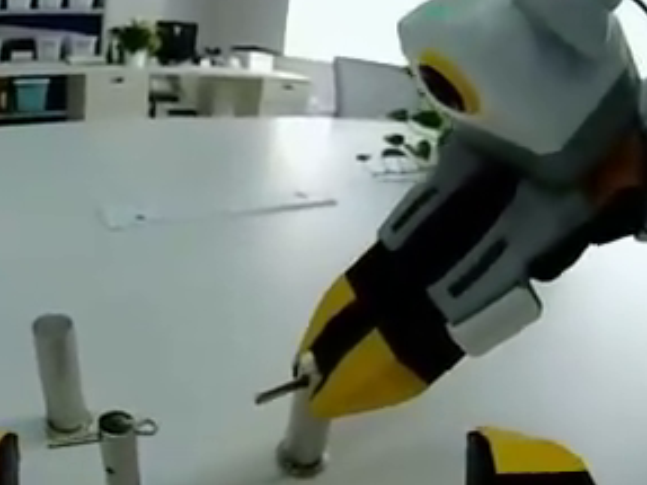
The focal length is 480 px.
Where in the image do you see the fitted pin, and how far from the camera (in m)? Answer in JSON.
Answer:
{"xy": [127, 468], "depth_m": 0.145}

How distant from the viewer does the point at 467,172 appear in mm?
190

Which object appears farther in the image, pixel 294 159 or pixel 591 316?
pixel 294 159

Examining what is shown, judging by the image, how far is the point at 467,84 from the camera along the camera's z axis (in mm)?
132

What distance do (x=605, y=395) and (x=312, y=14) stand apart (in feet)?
15.200

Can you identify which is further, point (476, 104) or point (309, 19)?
point (309, 19)

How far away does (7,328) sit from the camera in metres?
0.259

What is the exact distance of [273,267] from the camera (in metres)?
0.419

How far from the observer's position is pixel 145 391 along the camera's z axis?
24.3cm

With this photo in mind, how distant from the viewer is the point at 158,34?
10.673 feet

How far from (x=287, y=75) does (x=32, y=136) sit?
283.0cm

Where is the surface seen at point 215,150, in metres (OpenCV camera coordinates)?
(-0.187, -0.163, 0.813)

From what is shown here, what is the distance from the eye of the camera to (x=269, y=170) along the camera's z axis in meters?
0.731

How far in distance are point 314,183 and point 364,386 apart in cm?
53.9

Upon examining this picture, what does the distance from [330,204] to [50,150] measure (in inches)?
18.34

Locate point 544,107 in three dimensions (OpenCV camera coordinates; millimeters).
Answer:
(66, -38, 126)

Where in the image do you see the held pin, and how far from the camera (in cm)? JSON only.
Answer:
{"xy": [303, 434], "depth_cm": 20.4}

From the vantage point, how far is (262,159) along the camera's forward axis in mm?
788

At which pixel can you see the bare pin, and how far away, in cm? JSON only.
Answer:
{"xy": [64, 375], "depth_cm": 18.5}

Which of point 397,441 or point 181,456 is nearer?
point 181,456
